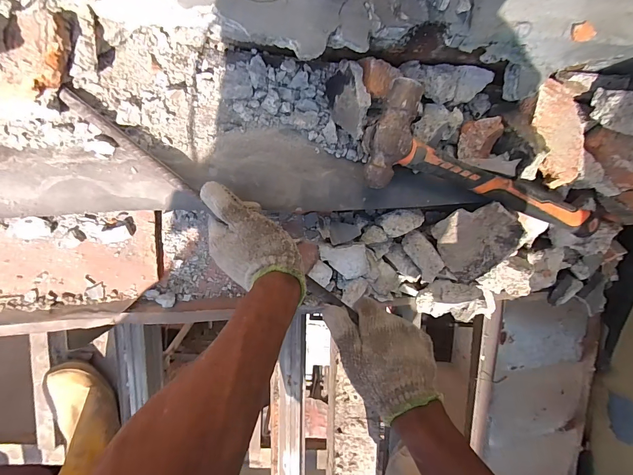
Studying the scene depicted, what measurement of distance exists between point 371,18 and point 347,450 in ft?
2.842

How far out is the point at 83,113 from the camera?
34.1 centimetres

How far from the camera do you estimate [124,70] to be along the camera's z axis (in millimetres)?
365

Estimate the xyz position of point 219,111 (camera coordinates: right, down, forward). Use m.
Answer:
(-0.111, -0.144, 0.400)

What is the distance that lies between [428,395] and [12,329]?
459mm

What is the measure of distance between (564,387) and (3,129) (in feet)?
3.597

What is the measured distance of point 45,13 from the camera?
0.960 feet

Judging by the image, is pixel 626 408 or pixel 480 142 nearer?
pixel 480 142

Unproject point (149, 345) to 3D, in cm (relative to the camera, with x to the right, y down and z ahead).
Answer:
(-24.3, 15.8, 50.8)

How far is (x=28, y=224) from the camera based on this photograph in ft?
1.224

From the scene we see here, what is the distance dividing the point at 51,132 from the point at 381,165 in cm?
34.0

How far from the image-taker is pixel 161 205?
0.392 meters

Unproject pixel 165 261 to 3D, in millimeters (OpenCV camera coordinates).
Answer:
(-194, 31, 448)

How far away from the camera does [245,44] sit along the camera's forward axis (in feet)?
1.291

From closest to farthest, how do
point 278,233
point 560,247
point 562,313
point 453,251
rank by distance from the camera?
point 278,233 → point 453,251 → point 560,247 → point 562,313

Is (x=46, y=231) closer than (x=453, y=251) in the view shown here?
Yes

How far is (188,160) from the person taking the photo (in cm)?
38.6

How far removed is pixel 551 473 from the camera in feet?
2.730

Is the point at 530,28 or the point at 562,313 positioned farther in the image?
the point at 562,313

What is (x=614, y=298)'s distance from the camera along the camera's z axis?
0.806m

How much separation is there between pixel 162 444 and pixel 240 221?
0.647 feet

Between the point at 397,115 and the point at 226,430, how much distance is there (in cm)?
33.8

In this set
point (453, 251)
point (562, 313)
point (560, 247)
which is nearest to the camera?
point (453, 251)
